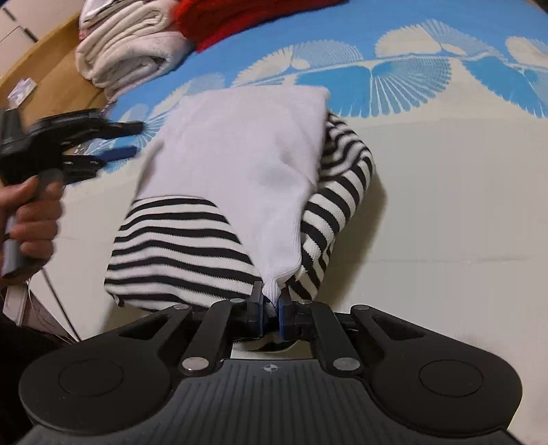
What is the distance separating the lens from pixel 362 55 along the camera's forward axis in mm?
362

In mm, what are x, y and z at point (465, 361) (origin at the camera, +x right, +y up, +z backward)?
(52, -35, -48)

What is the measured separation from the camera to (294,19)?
22.81 inches

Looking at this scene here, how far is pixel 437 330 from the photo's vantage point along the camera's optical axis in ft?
0.533

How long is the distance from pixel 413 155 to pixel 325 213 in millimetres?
147

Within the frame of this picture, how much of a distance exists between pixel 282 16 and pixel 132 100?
0.649 m

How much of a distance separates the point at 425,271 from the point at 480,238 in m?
0.064

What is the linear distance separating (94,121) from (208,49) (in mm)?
745

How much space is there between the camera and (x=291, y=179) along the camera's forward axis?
20.1 cm

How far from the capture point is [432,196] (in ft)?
0.694

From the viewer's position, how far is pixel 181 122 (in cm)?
29.8

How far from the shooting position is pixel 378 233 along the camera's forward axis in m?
0.221

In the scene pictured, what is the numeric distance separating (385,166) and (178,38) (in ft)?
3.072

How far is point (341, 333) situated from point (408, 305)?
145 mm

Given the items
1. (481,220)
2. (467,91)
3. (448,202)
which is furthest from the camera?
(467,91)

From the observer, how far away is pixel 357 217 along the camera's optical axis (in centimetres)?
23.8

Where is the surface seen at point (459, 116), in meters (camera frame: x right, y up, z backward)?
(0.230, 0.142, -0.231)

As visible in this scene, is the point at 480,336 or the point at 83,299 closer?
the point at 480,336

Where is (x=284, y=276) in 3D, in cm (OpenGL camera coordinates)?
(0.7, -2.6, -14.8)

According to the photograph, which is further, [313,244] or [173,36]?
[173,36]

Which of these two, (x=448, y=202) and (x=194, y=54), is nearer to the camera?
(x=448, y=202)

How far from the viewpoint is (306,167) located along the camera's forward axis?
0.210 meters

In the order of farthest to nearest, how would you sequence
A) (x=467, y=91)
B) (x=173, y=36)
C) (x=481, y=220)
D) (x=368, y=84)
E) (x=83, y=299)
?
(x=173, y=36) > (x=83, y=299) > (x=368, y=84) > (x=467, y=91) > (x=481, y=220)
